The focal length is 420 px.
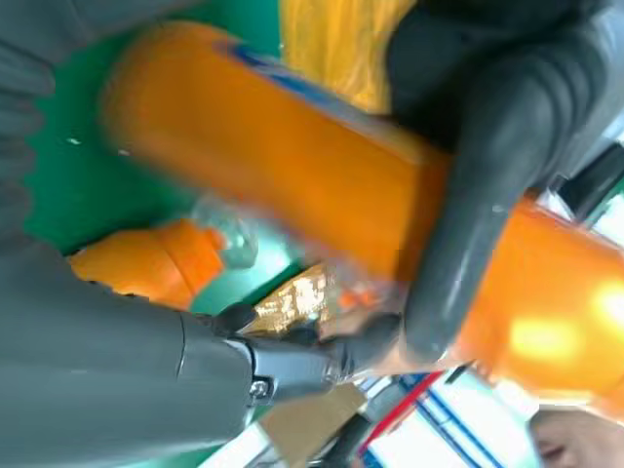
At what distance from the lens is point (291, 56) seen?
0.924 ft

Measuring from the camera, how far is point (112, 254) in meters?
0.26

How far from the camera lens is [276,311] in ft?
1.62

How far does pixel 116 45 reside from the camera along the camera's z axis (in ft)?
0.68

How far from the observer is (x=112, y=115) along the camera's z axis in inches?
8.96

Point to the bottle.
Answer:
(309, 166)

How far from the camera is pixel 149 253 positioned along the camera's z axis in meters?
0.27
